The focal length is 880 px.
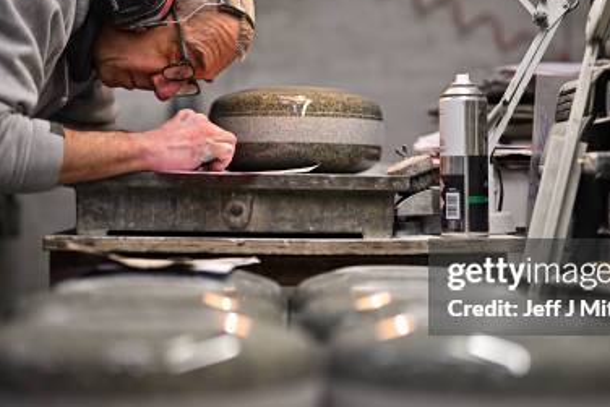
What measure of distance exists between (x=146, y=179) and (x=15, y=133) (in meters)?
0.27

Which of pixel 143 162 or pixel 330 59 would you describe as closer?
pixel 143 162

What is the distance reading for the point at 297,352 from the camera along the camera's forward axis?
0.63 meters

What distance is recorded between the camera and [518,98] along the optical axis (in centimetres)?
197

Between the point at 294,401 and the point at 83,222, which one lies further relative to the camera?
the point at 83,222

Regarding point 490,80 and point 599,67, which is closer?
point 599,67

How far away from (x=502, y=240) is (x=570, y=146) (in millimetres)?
379

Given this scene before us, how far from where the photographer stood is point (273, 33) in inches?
168

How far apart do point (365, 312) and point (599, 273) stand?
42 centimetres

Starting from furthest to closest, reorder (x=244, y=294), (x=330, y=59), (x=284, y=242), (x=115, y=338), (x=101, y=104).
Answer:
1. (x=330, y=59)
2. (x=101, y=104)
3. (x=284, y=242)
4. (x=244, y=294)
5. (x=115, y=338)

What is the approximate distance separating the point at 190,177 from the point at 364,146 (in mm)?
385

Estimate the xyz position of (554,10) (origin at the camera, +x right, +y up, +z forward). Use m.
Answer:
(0.58, 0.45, 2.01)

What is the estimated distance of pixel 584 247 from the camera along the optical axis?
1.29 m

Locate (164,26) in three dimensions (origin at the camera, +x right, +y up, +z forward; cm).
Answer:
(-29, 36, 182)

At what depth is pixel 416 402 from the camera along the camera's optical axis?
0.59 m

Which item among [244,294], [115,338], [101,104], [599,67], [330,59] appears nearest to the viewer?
[115,338]

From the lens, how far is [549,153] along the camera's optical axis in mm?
1459

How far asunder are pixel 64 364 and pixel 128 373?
4 centimetres

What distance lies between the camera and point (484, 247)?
5.45 ft

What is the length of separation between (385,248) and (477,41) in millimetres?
2775

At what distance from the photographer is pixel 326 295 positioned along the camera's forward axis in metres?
0.99

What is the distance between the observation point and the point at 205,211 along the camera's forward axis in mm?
1717

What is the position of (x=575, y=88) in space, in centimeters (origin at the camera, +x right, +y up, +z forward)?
(46, 20, 150)
